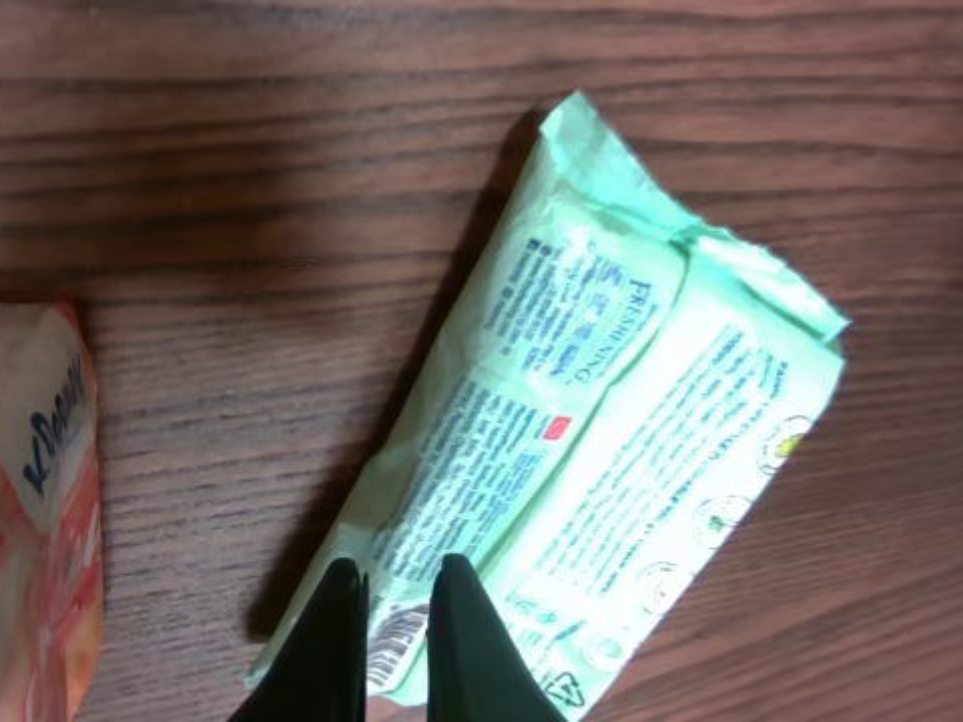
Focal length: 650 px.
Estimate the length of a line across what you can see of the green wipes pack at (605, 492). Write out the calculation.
True size: about 7.0 cm
Opposite edges: (411, 388), (715, 552)
Size in pixels = sqrt((715 - 411)^2 + (552 - 388)^2) = 345 px
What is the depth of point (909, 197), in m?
0.14
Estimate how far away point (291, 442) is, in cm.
13.2
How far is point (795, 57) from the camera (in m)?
0.12
